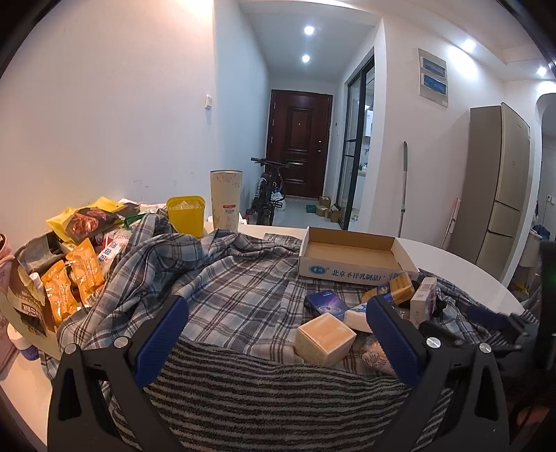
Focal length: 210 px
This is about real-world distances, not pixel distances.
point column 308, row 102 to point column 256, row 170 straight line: 1.87 meters
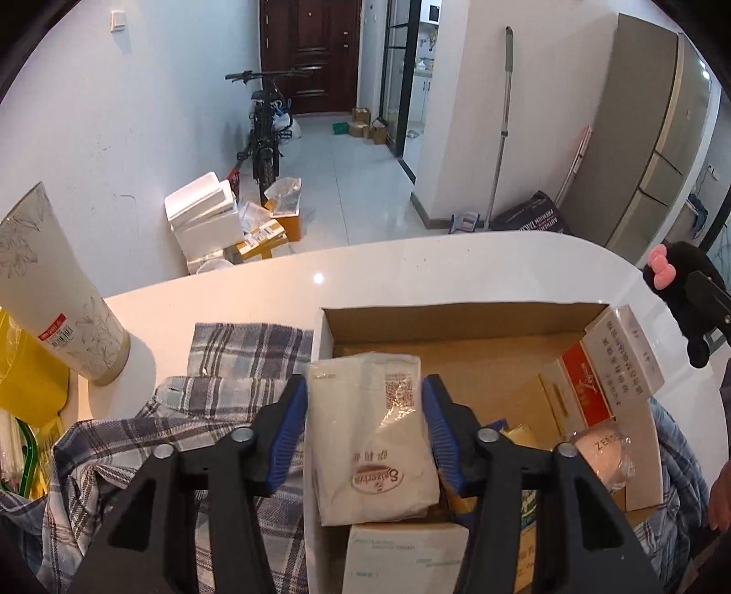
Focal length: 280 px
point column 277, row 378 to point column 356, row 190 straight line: 1.80 meters
